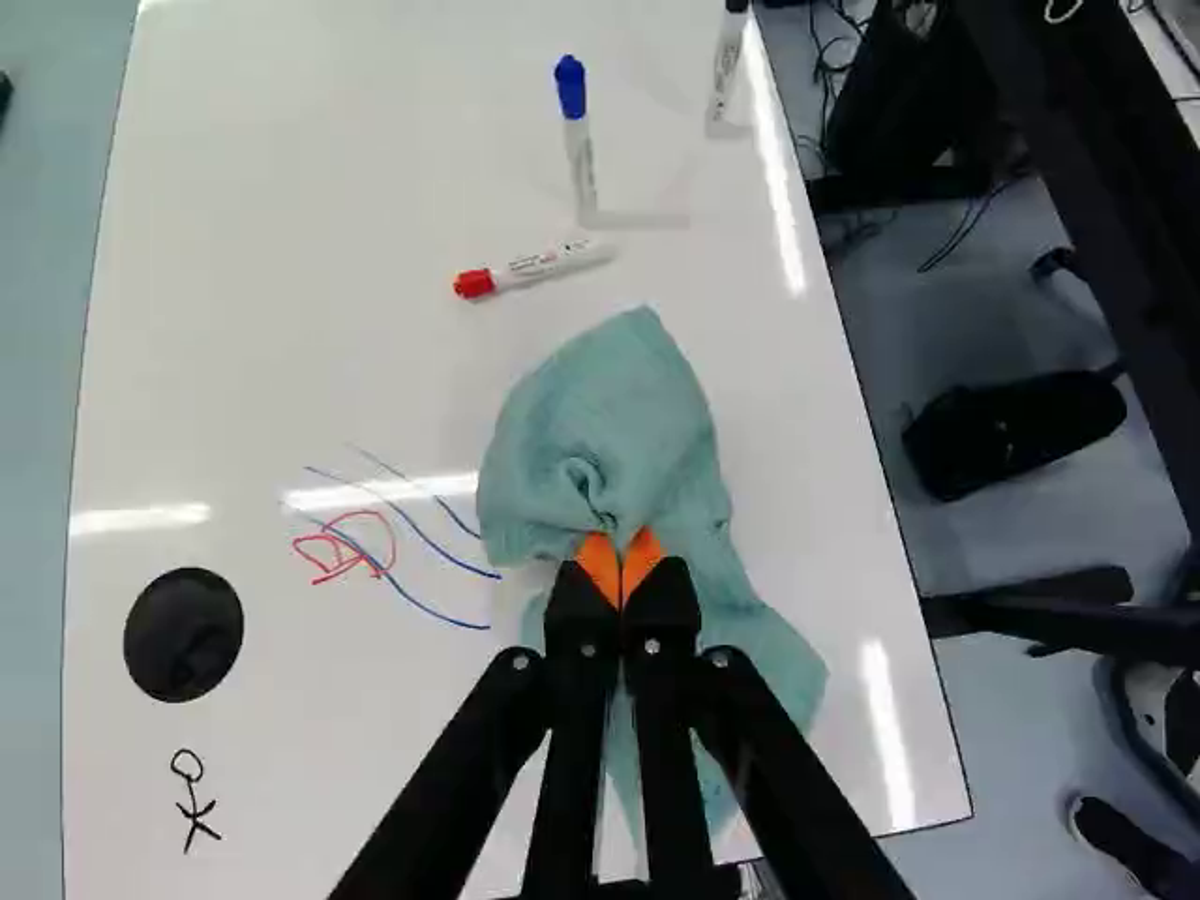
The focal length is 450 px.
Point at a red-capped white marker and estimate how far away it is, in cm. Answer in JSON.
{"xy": [576, 254], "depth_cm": 34.2}
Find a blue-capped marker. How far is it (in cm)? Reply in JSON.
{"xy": [569, 74], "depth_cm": 25.1}
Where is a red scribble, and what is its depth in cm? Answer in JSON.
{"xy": [347, 557], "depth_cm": 31.8}
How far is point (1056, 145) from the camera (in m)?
0.54
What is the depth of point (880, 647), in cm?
29.8
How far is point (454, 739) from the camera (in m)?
0.10
